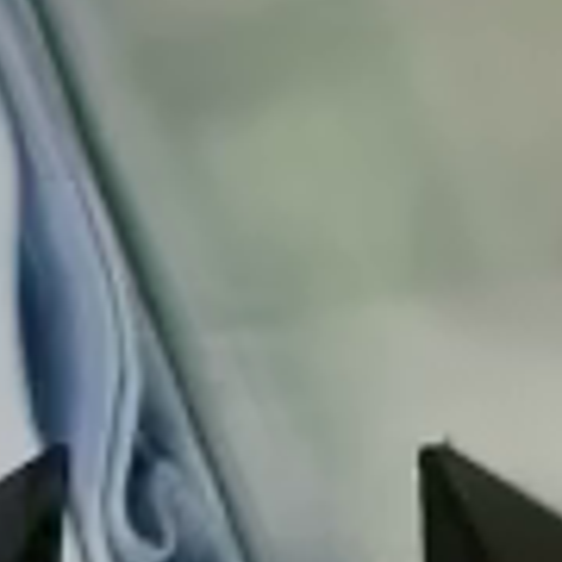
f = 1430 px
How far into the scene is the point at (390, 128), counting from the camera? A rough figure will do. approximately 7 in
Could you estimate how far the point at (177, 28) is from the camera? A rough figure will do. approximately 8 in
If you stretched a string from the point at (515, 452) straight to the point at (390, 128), how long would it be? A rough figure will do. approximately 2 in
Identify whichever of the point at (515, 452) and the point at (490, 515) lies farther from the camera. the point at (515, 452)
Depth of the point at (477, 440) from the viewer? A rough figure will do. approximately 8 in
What is the depth value of the point at (433, 558)? A rough figure will do. approximately 7 in
Between the point at (177, 28) and the point at (490, 515), what's the distance? A rough figure will do. approximately 3 in
Can you measure the point at (433, 558) to the point at (477, 440)? A rough figure will do. approximately 1 in
